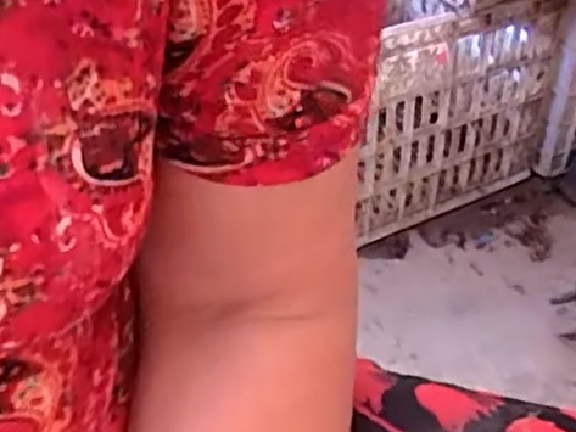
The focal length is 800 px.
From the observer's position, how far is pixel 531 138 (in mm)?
1136

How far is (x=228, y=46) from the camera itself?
220 mm

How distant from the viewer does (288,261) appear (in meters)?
0.28

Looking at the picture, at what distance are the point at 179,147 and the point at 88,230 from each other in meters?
0.05

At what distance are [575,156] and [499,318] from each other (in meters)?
0.39

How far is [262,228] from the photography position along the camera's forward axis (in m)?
0.27

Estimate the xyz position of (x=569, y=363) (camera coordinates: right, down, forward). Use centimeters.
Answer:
(32.4, 17.0, 89.5)

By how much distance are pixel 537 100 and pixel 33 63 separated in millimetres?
1009

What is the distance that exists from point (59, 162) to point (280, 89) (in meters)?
0.07

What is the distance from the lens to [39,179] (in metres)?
0.19

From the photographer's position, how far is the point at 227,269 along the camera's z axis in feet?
0.93

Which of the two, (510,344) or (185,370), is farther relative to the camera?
(510,344)

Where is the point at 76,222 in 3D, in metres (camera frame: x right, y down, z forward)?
(-0.052, 0.001, 0.205)

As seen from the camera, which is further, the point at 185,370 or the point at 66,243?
the point at 185,370

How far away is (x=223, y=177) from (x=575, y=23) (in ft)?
2.95

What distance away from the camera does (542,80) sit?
1073mm

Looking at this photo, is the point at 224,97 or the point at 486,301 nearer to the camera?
the point at 224,97

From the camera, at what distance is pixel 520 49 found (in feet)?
3.37

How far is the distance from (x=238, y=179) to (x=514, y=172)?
97.3cm

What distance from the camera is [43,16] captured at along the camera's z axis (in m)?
0.18

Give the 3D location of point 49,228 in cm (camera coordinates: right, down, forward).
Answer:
(-5.6, 0.3, 19.9)

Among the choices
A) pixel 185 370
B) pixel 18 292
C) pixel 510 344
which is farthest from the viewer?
pixel 510 344

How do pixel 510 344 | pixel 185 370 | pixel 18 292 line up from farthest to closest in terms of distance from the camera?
pixel 510 344 → pixel 185 370 → pixel 18 292
